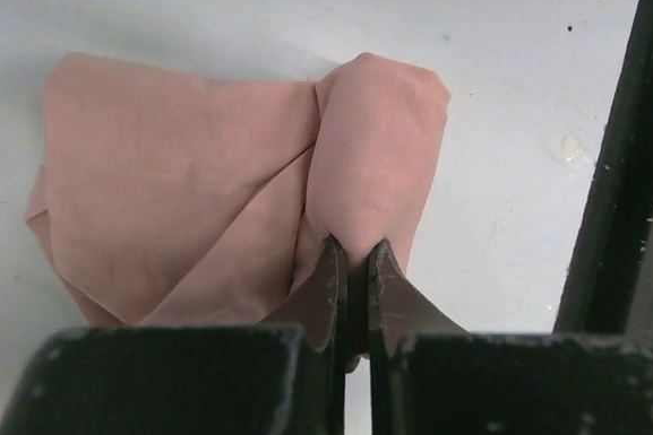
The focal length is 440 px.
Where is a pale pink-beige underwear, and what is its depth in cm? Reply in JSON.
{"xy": [192, 194], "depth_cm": 14.4}
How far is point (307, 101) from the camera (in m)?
0.15
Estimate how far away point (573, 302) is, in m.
0.22
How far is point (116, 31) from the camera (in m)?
0.14
